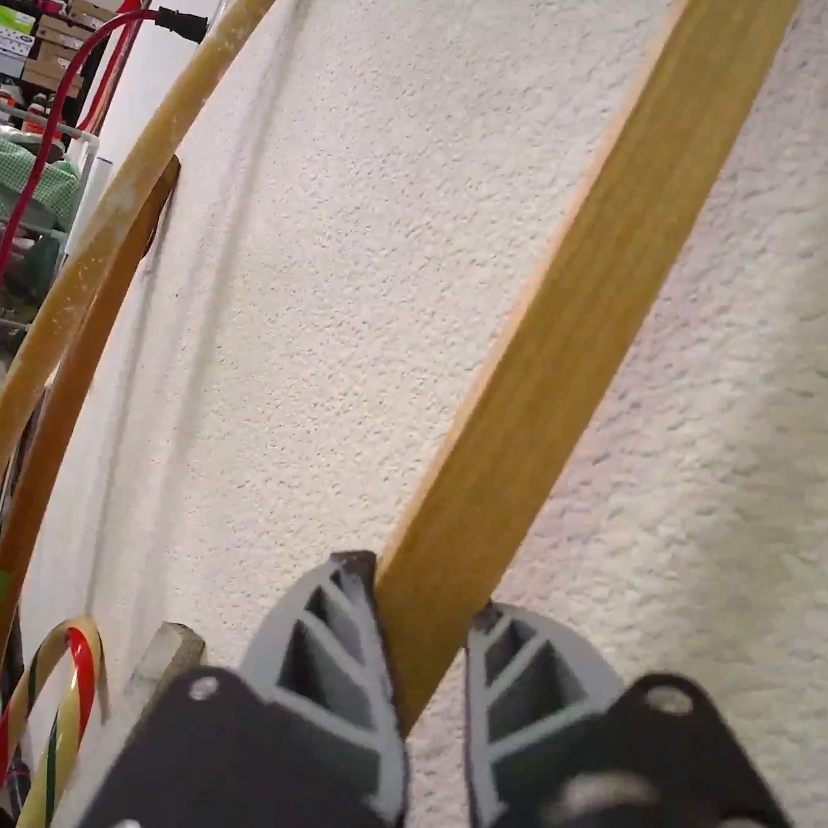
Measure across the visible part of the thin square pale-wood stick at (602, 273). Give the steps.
Physical size ≈ 2.1 cm
Edge pixels: (550, 246), (654, 301)
Size in pixels = √((654 - 550)² + (301 - 246)²) = 118 px
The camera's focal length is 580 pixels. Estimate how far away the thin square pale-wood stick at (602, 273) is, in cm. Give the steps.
Depth = focal length × physical size / size in pixels = 580 × 2.1 / 118 = 10.3 cm
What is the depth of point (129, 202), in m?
0.349
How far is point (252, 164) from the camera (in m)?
0.378
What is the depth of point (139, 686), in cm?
27.3
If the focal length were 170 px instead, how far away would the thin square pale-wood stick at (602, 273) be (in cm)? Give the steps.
Depth = focal length × physical size / size in pixels = 170 × 2.1 / 118 = 3.0 cm
